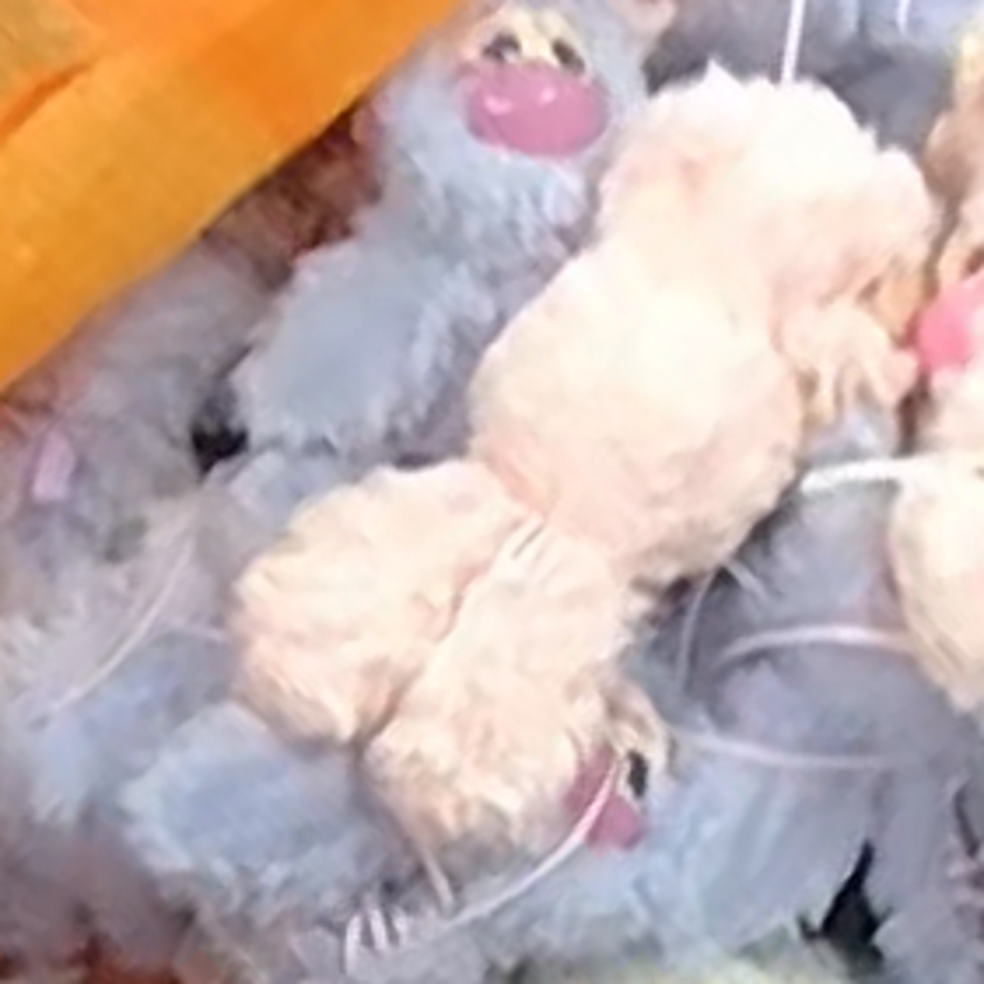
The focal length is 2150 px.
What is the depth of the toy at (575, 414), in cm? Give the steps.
Endpoints: (906, 153), (369, 781)
Real span: about 23.5 cm
Span in the image = sqrt((906 - 369)^2 + (781 - 153)^2) = 826 px
Distance = focal length * real span / span in the image = 2150 * 23.5 / 826 = 61.2 cm
